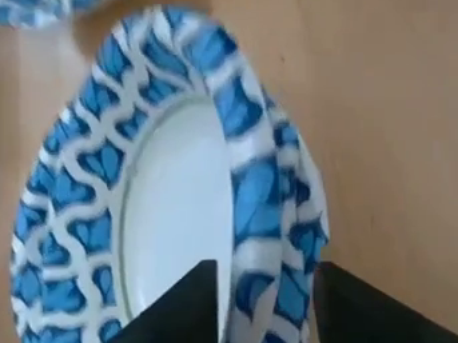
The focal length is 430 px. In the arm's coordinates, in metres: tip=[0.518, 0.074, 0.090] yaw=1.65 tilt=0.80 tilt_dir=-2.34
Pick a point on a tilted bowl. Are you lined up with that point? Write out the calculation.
Tilted bowl: at (269, 256)
Going straight down, the gripper lands at: (277, 283)
Offset right in the picture: about 0.005 m
Offset up in the picture: about 0.006 m
Picture right, in the arm's axes = (cos(yaw), sin(yaw)) = (cos(1.65), sin(1.65)) = (-0.079, 0.997)
Picture up, in the arm's axes = (-sin(yaw), cos(yaw)) = (-0.997, -0.079)
Move = offset right * picture right + offset up * picture up = 0.005 * (-0.079, 0.997) + 0.006 * (-0.997, -0.079) = (-0.006, 0.005) m
Target = tip + move = (0.518, 0.074) + (-0.006, 0.005) = (0.512, 0.079) m
Length of the move = sqrt((-0.006)^2 + 0.005^2) = 0.008 m
Lined up (within 0.02 m)? 0.008 < 0.02, so yes
